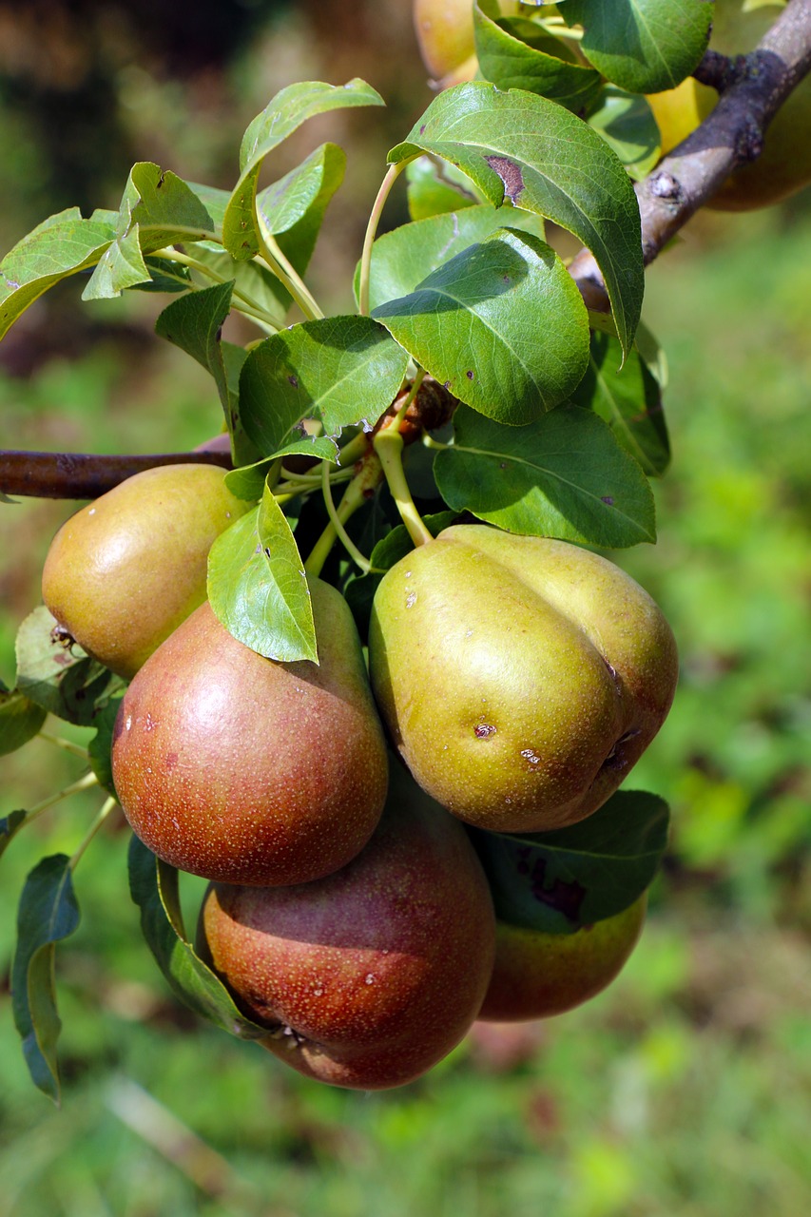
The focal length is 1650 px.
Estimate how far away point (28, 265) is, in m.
0.357
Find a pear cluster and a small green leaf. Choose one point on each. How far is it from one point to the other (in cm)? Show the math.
Pear cluster: pixel (325, 782), depth ≈ 36.0 cm
Small green leaf: pixel (542, 175), depth ≈ 34.9 cm
Offset in the image plane ≈ 13.7 cm
Depth offset = 36.0 − 34.9 = 1.1 cm
Total distance = √(offset in the image plane² + depth offset²) = √(13.7² + 1.1²) = 13.7 cm
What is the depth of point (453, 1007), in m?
0.395
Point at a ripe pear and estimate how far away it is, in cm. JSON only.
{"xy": [363, 951], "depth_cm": 38.5}
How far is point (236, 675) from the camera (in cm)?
36.1
